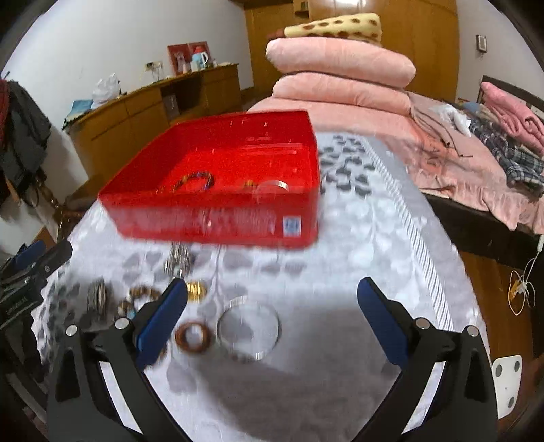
Question: Give me the range from the camera to the spot at (314, 352). [m]
Answer: approx. 0.125 m

Question: The spot at (270, 56) — depth? [m]
Answer: approx. 0.706 m

Question: What's the range from the camera to the spot at (252, 50)? [m]
Answer: approx. 2.852 m

Question: Work out how far the spot at (274, 92) is from the camera's viewpoint. [m]
Answer: approx. 0.840 m

Question: How far does the camera sit from the spot at (301, 371)? [m]
Answer: approx. 0.115 m

